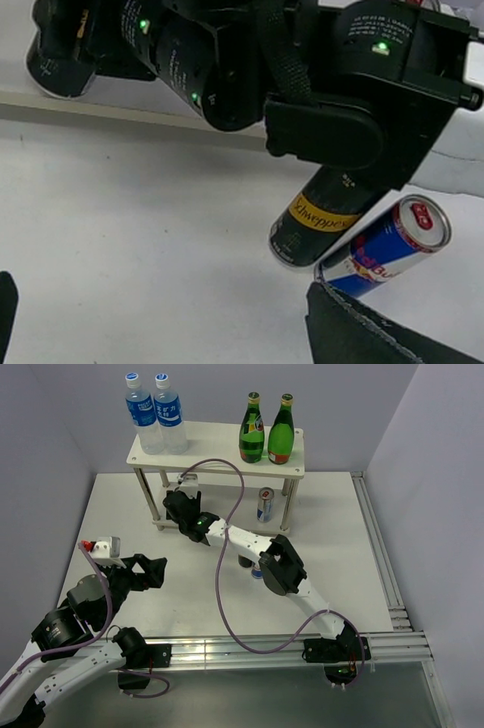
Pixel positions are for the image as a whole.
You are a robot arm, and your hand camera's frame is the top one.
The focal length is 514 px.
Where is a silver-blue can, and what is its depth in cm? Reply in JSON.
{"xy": [388, 245], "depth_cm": 42.4}
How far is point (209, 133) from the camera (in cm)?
56.7
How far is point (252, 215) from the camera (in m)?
0.535
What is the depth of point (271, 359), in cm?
46.7
